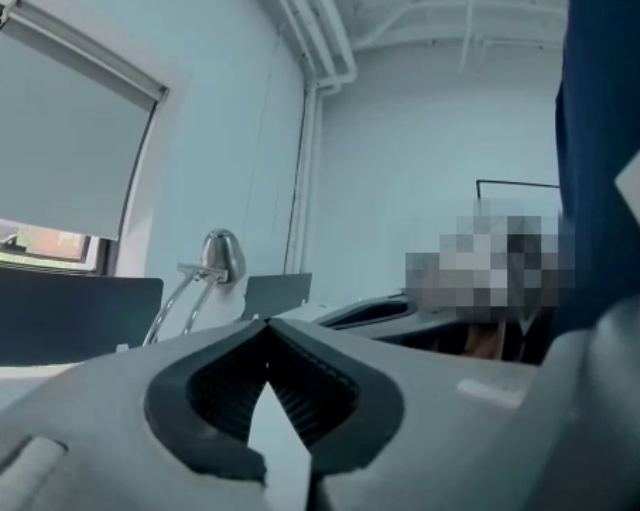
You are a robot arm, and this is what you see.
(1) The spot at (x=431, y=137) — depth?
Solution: About 162.5 cm.
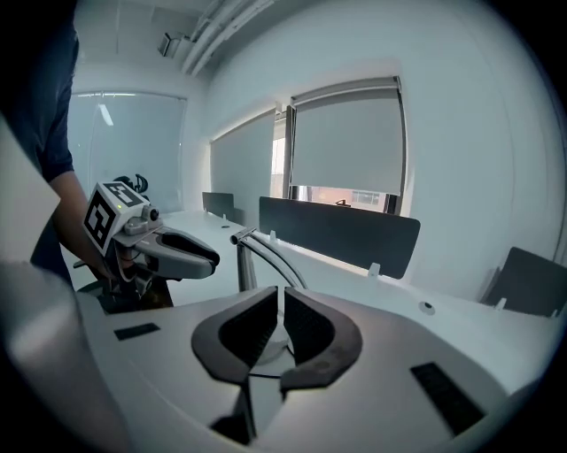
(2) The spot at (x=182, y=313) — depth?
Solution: About 5.3 cm.
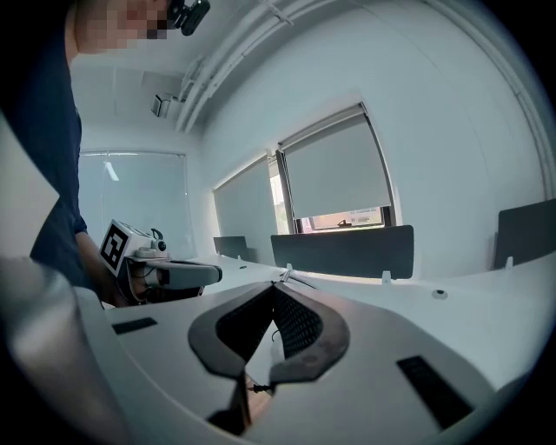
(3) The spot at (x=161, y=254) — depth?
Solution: About 17.9 cm.
